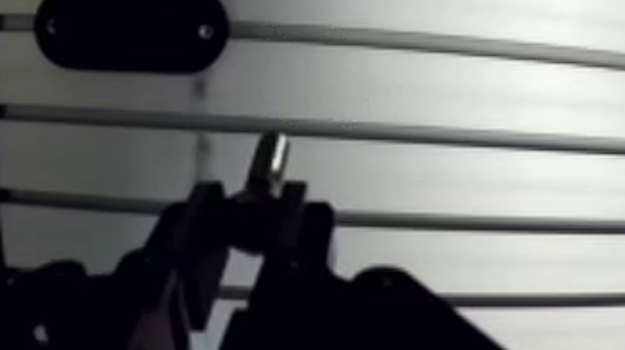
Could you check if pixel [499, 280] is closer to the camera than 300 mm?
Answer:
nope
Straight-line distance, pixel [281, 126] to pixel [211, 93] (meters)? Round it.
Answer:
approximately 0.04 m
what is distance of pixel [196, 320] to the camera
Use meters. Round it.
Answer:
approximately 0.15 m
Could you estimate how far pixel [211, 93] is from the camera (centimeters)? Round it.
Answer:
approximately 36 cm
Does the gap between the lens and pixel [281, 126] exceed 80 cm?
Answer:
nope
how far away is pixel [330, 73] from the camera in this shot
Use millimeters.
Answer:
approximately 359 mm
